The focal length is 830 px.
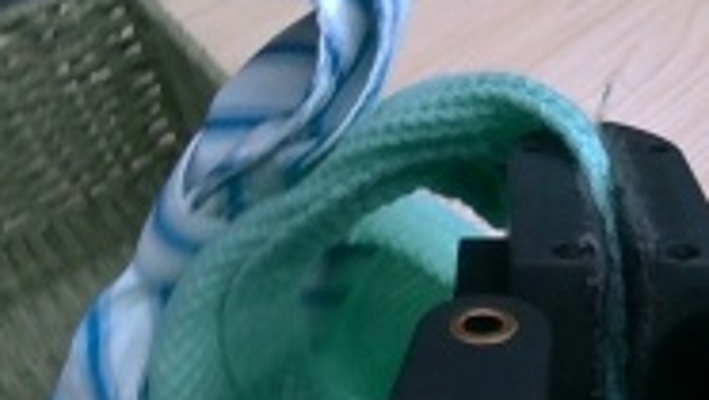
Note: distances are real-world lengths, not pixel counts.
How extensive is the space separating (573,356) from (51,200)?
35.3 cm

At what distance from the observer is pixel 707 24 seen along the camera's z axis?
47.8cm

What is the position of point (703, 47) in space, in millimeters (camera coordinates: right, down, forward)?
(209, -91, 466)

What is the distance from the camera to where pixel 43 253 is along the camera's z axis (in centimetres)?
39.4

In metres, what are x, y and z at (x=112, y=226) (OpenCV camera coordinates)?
(-0.105, 0.011, 0.400)

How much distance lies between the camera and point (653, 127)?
1.415 ft

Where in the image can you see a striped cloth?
(280, 93)

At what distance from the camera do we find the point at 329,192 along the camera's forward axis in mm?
131

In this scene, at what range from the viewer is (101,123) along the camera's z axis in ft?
1.24

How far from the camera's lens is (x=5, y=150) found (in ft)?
1.19

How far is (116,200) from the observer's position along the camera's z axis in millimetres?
408

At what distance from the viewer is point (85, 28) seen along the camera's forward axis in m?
0.34
